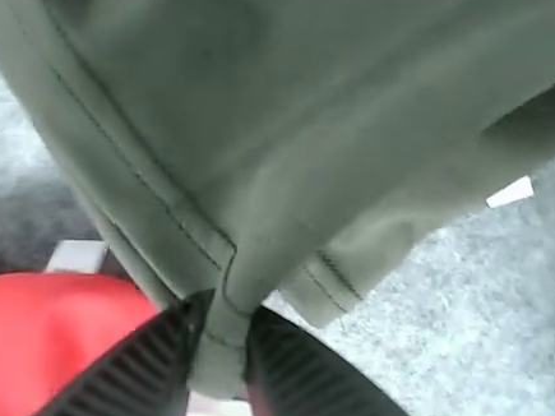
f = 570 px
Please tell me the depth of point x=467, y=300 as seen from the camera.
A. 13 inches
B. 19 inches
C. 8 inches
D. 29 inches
C.
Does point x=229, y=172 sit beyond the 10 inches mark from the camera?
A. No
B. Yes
A.
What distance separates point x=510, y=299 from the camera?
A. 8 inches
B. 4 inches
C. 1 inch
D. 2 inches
A.
